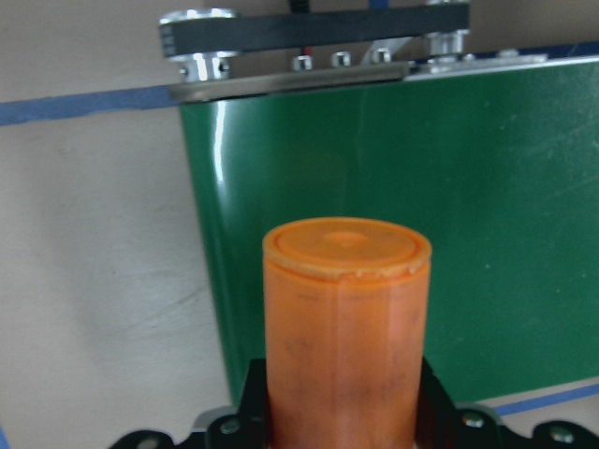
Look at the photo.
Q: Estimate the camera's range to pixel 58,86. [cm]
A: 19.8 cm
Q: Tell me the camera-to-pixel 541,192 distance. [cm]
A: 17.6 cm
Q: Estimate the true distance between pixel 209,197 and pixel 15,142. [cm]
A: 11.7 cm
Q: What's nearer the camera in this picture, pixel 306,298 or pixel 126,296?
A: pixel 306,298
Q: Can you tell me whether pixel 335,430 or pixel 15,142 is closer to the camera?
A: pixel 335,430
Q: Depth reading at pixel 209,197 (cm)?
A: 15.4 cm
